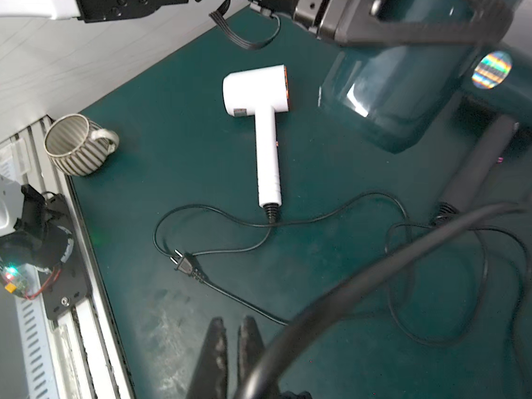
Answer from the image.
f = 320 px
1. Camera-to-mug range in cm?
55.6
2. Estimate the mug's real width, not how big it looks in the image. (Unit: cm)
11.5
